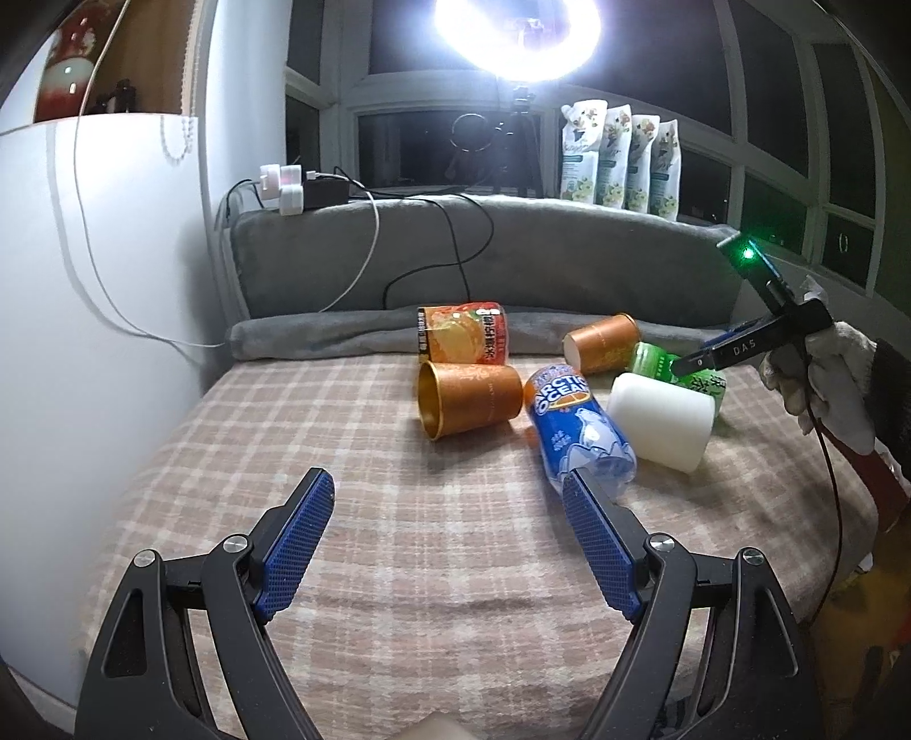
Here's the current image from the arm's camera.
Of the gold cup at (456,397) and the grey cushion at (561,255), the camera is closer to the gold cup.
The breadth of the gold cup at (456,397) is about 6 centimeters.
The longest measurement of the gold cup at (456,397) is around 10 centimeters.
